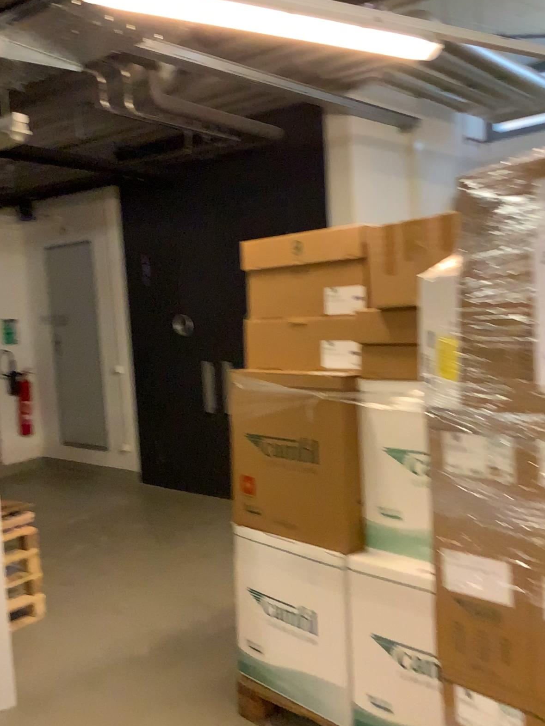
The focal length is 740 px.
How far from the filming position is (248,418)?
2.83m

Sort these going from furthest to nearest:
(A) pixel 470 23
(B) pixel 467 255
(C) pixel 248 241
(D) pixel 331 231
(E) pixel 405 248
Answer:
(A) pixel 470 23, (C) pixel 248 241, (D) pixel 331 231, (E) pixel 405 248, (B) pixel 467 255

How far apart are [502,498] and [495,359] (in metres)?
0.30

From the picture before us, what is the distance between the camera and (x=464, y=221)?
1.60 meters

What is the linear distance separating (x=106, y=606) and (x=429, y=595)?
2428 millimetres

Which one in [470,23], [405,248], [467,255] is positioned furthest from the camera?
[470,23]

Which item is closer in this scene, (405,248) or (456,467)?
(456,467)

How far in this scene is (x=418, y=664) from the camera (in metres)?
2.31

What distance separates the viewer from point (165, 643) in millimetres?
3566

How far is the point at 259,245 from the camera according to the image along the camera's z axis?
113 inches

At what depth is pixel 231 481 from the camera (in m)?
2.95

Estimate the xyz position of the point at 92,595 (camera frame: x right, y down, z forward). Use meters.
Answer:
(-1.03, 1.34, 4.22)

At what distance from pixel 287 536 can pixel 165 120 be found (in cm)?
315

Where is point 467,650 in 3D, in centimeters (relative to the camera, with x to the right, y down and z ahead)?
(46, 67, 172)

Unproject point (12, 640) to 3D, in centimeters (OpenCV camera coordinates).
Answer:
(-131, 140, 370)

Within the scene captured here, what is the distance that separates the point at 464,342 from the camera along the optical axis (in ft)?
5.36

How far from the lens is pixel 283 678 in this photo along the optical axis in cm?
276

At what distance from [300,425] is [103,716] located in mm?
1469

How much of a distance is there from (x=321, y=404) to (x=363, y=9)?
1.64m

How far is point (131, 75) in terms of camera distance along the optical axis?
389cm

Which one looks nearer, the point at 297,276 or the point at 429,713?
the point at 429,713

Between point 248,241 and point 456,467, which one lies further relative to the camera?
point 248,241

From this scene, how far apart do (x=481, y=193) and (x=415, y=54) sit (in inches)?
70.9
